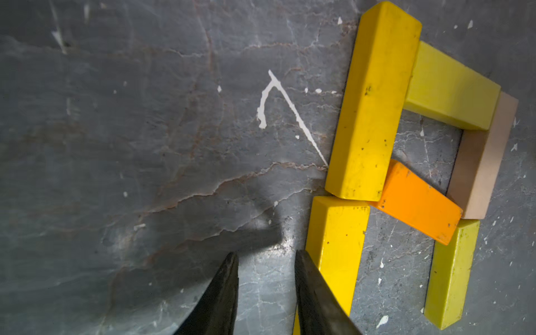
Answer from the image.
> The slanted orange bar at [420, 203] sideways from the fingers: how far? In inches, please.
Right 3.9 inches
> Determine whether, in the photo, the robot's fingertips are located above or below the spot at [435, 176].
Below
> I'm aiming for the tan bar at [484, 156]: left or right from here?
Right
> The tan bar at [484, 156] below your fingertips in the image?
No
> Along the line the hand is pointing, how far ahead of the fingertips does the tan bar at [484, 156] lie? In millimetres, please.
59 millimetres
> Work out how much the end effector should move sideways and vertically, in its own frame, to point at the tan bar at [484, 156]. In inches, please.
Right 6.2 inches, then up 1.1 inches
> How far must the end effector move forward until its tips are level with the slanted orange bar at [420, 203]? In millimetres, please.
32 millimetres
